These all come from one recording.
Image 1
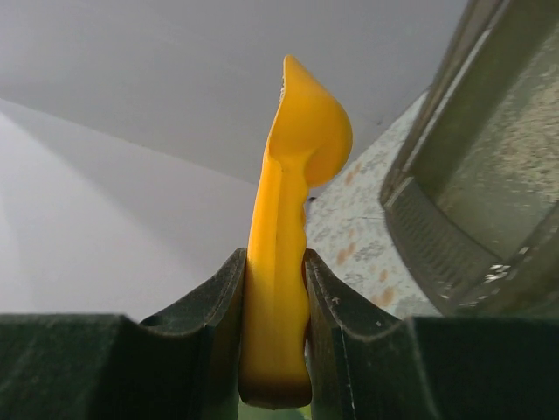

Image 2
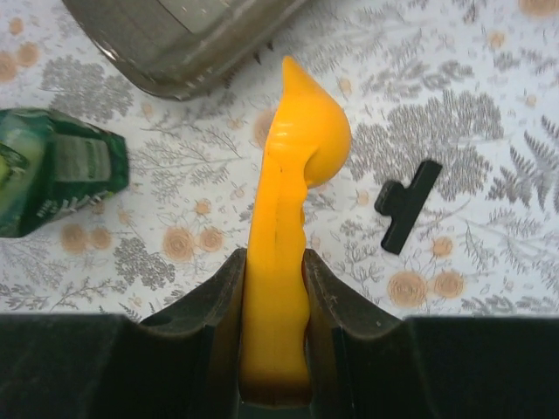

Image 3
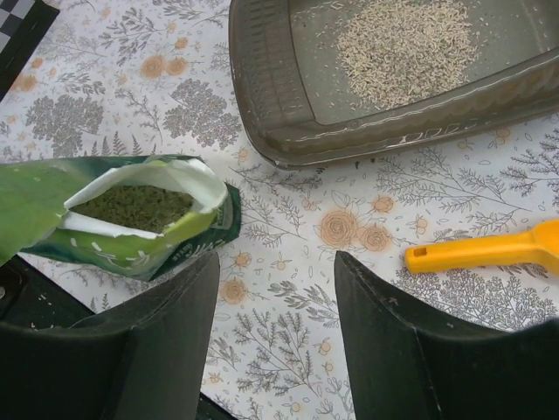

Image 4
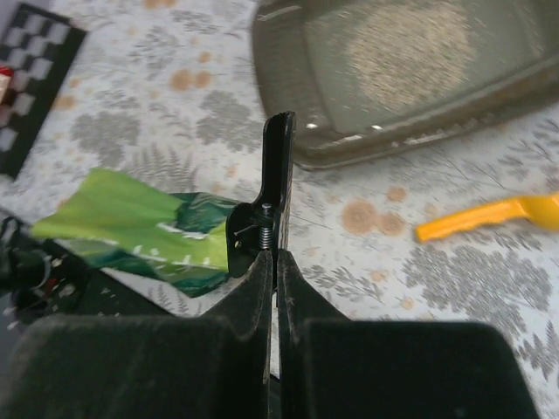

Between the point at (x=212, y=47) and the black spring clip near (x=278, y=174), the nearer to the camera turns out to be the black spring clip near (x=278, y=174).
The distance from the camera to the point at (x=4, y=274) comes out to 49 centimeters.
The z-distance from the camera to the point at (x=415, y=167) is 43 centimeters.
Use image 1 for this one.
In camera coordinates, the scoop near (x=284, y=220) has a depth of 14 centimeters.
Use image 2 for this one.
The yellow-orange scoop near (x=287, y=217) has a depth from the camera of 14 centimeters.
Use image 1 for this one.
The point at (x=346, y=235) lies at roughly 73 centimeters from the camera.
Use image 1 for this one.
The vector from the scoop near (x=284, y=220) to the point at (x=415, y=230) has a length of 27 centimeters.
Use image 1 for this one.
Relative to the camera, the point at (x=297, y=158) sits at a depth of 17 centimeters.
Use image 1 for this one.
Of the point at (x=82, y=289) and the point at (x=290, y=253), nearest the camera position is the point at (x=290, y=253).
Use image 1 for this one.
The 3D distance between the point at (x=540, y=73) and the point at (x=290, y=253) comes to 41 centimeters.
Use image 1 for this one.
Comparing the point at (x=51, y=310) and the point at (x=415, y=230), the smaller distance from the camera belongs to the point at (x=415, y=230).
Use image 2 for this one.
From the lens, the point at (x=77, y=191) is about 31 centimeters away.
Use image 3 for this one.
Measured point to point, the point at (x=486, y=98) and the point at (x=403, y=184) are 12 centimeters apart.
